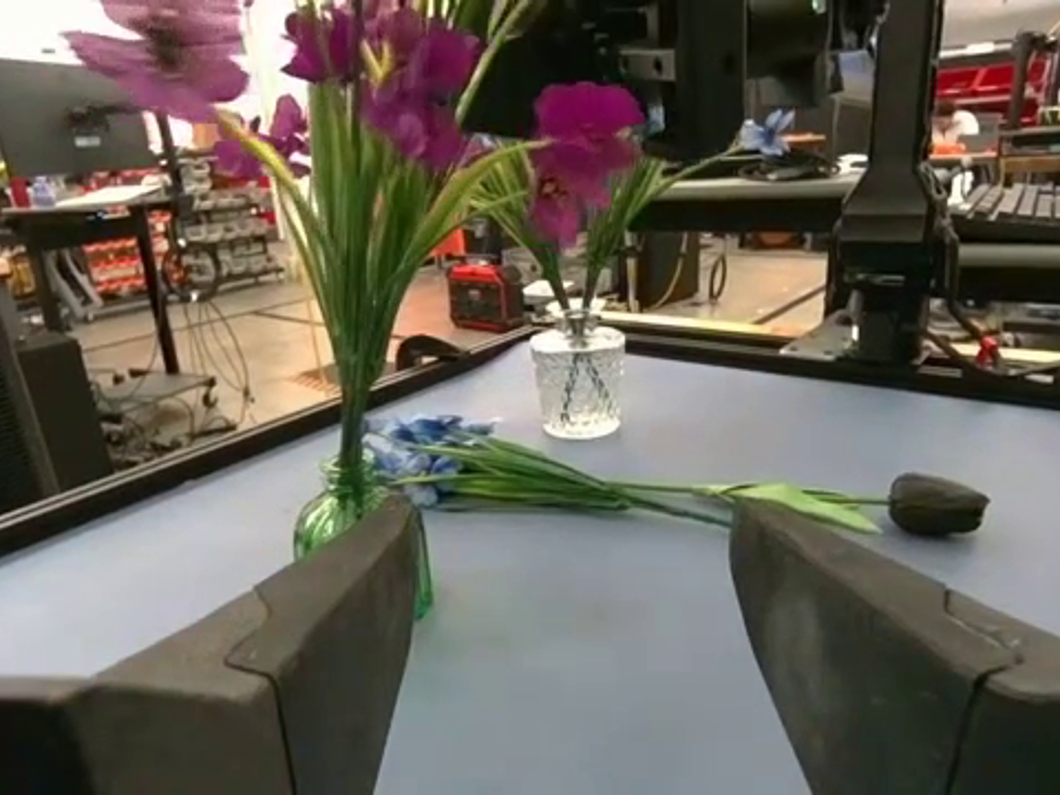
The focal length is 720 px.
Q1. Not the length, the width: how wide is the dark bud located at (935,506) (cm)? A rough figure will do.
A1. About 3cm

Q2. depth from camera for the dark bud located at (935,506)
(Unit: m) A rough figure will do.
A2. About 0.38m

